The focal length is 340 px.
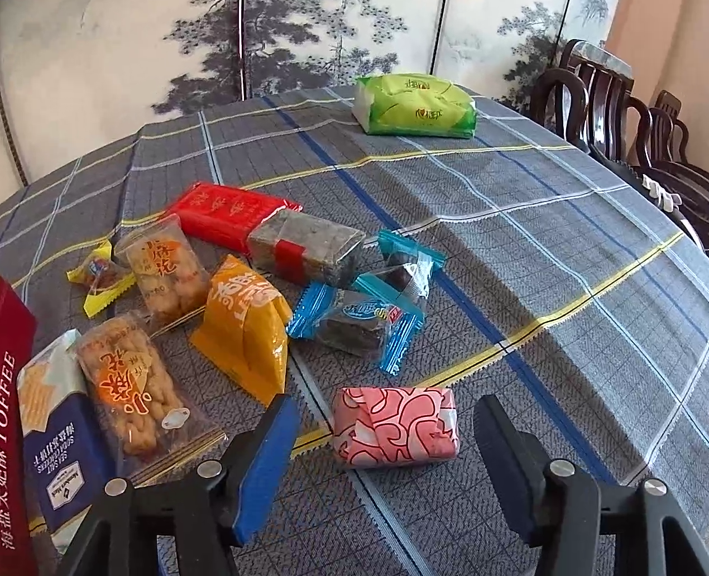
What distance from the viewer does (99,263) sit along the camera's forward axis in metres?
0.184

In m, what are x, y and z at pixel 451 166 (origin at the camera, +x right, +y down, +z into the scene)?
(0.097, -0.126, 0.327)

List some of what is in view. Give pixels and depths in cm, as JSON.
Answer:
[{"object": "orange pouch", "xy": [244, 329], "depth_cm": 15.1}, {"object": "pink packet", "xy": [395, 427], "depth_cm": 12.5}, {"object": "checked tablecloth", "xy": [556, 245], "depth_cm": 25.0}]

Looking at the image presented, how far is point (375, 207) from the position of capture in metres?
0.266

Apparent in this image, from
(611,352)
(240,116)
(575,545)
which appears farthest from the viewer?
(240,116)

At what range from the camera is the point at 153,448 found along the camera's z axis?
0.124 meters

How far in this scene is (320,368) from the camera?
16.9 centimetres

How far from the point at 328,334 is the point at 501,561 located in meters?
0.135

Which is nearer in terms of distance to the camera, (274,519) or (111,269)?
(274,519)

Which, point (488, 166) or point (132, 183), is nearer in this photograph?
point (132, 183)

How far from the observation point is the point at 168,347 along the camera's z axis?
17.2 centimetres

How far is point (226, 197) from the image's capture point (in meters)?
0.250

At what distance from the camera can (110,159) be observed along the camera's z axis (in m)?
0.350

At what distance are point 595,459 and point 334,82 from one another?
2.569 feet

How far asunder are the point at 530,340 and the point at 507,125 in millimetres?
417

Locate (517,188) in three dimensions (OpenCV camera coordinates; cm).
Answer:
(16.2, -10.4, 31.0)

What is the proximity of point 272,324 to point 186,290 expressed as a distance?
0.224ft

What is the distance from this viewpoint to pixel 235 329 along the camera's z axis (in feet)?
0.501
